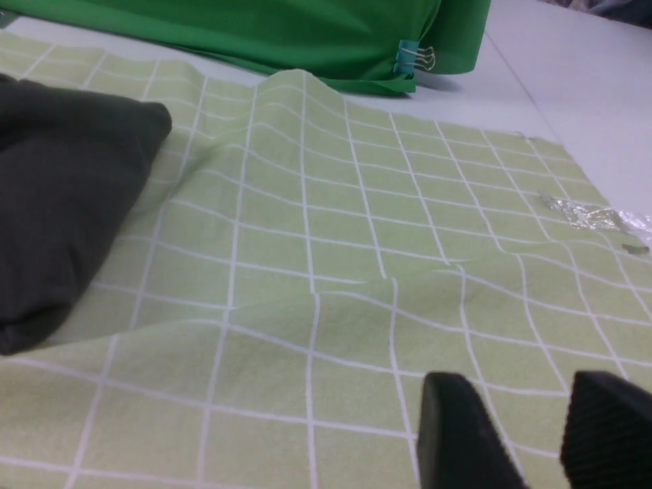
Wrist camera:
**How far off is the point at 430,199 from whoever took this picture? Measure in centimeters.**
48.7 centimeters

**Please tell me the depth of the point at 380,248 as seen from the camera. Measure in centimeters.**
41.5 centimeters

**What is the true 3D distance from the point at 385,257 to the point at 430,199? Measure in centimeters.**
10.0 centimeters

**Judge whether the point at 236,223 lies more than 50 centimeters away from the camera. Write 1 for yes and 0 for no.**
0

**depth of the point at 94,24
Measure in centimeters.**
62.4 centimeters

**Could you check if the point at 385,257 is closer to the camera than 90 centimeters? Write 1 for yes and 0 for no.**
1

